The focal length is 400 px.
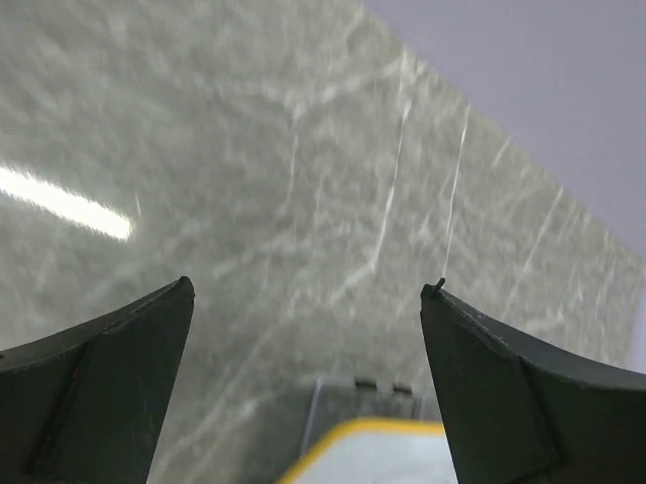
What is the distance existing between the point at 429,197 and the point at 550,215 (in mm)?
263

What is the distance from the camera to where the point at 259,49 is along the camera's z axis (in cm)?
37.8

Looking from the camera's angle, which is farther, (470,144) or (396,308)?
(470,144)

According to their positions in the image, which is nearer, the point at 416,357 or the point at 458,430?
the point at 458,430

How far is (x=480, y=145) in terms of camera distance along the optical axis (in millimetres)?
535

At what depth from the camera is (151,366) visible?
0.353 feet

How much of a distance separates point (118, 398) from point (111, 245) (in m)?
0.258

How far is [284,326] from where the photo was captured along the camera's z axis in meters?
0.389

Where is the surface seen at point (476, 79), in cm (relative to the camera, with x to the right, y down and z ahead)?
(19.3, -20.6, 48.8)

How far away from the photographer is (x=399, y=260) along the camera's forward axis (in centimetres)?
46.2

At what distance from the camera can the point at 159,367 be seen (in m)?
0.113

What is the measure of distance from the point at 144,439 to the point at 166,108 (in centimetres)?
29.8

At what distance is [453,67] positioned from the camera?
48.2 centimetres

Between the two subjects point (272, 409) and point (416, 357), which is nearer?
point (272, 409)

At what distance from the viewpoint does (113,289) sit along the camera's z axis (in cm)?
31.5

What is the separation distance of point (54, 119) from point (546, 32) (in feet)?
1.503

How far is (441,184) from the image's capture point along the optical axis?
0.497m

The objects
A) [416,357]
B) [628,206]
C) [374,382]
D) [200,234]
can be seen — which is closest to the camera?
[200,234]

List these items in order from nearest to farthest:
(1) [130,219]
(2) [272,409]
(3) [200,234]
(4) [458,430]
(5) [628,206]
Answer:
(4) [458,430], (1) [130,219], (3) [200,234], (2) [272,409], (5) [628,206]

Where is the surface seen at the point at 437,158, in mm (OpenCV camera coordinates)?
(145, -108, 494)

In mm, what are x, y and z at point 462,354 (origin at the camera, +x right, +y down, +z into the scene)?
(38, 30, 106)

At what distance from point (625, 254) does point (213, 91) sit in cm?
79.0

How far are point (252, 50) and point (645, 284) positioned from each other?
2.822 ft
